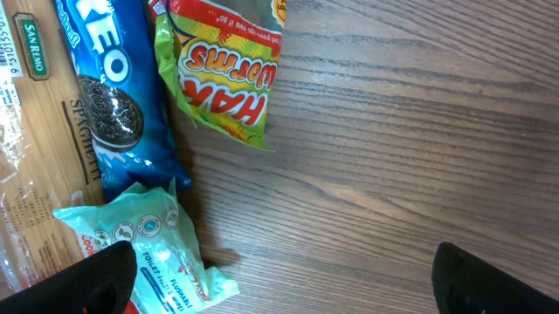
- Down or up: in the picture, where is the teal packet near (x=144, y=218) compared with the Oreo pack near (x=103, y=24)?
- Down.
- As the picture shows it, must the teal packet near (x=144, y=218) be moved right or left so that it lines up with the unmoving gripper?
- Right.
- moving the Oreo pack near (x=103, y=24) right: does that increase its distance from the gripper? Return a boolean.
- False
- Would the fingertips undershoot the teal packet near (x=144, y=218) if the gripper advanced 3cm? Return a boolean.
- True
